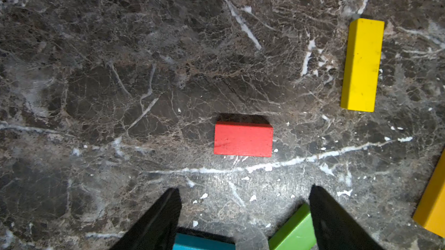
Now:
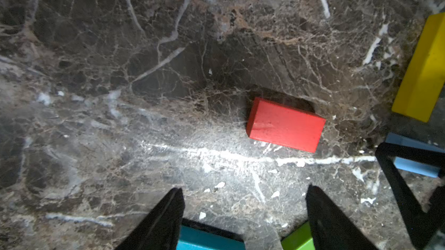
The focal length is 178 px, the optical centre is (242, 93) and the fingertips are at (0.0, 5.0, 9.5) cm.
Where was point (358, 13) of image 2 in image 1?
[284, 38]
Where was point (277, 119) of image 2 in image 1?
[233, 135]
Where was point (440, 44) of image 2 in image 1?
[362, 44]
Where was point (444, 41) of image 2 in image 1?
[364, 41]
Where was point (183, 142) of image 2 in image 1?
[170, 166]
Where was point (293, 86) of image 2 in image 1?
[245, 106]
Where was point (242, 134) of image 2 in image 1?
[213, 152]
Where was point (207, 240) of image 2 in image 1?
[201, 243]
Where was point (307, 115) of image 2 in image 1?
[256, 128]
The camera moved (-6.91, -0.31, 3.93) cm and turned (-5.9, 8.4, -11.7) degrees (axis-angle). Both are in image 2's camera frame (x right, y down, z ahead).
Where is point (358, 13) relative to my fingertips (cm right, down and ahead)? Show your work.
Match in image 1: (284, 38)
Lens distortion: small
Without the rotation = (284, 38) rotated by (5.9, -8.4, 11.7) degrees = (270, 26)
Parallax in x = 270 - 358 = -88 px
Pixels from centre = 270 - 242 = 28 px
Depth = (focal length · move right - pixels from centre · move ahead) / parallax = (178 · (-6.91) - 28 · 3.93) / (-88) = (-1229.98 - 110.04) / (-88) = -1340.02 / (-88) = 15.2 cm
Right of the camera ≈ 9.9 cm
Down from the camera ≈ -6.5 cm
Offset = (right, down, depth) - fingertips = (9.9, -6.5, 15.2) - (0.0, 5.0, 9.5) = (9.9, -11.5, 5.7) cm
Between the fingers? no
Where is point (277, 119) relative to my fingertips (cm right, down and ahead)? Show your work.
Match in image 1: (233, 135)
Lens distortion: small
Without the rotation = (233, 135) rotated by (5.9, -8.4, 11.7) degrees = (200, 111)
Parallax in x = 200 - 277 = -77 px
Pixels from centre = 200 - 242 = -42 px
Depth = (focal length · move right - pixels from centre · move ahead) / parallax = (178 · (-6.91) - (-42) · 3.93) / (-77) = (-1229.98 - (-165.06)) / (-77) = -1064.92 / (-77) = 13.8 cm
Right of the camera = (x - centre x) · depth / focal length = (277 - 242) · 13.8 / 178 = 2.7 cm
Down from the camera = (y - centre y) · depth / focal length = (119 - 93) · 13.8 / 178 = 2.0 cm
Offset = (right, down, depth) - fingertips = (2.7, 2.0, 13.8) - (0.0, 5.0, 9.5) = (2.7, -3.0, 4.3) cm
Between the fingers? no
